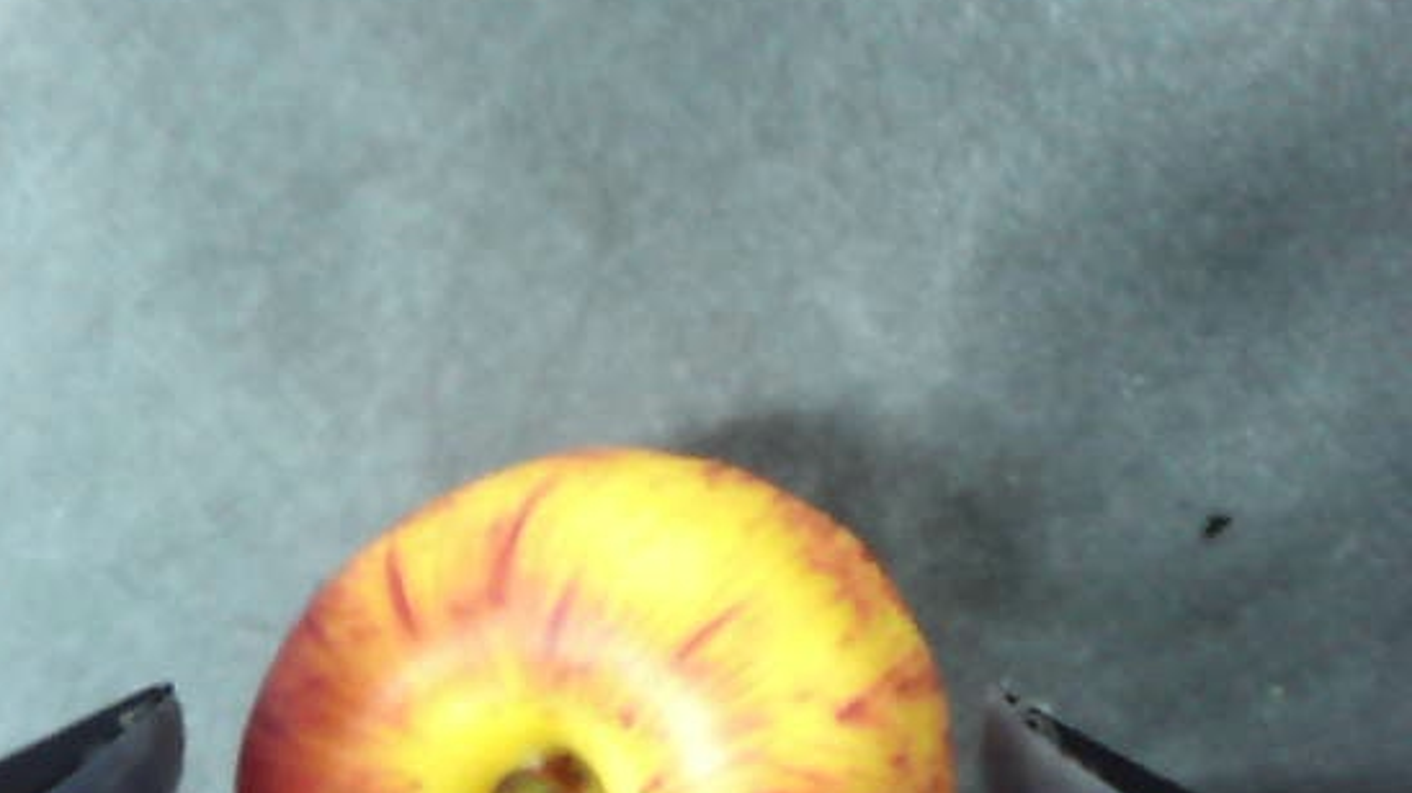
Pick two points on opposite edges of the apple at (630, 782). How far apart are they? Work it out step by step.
True span ≈ 6.6 cm
Opposite edges: (238, 782), (954, 782)
Apparent span = 954 - 238 = 716 px
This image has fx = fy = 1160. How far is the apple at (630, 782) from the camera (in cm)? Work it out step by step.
Distance = focal length × true span / apparent span = 1160 × 6.6 / 716 = 10.7 cm
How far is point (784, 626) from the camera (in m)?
0.10
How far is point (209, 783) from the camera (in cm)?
17.3
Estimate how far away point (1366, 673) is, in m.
0.14
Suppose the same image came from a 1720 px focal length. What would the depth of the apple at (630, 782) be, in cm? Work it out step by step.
Distance = focal length × true span / apparent span = 1720 × 6.6 / 716 = 15.9 cm
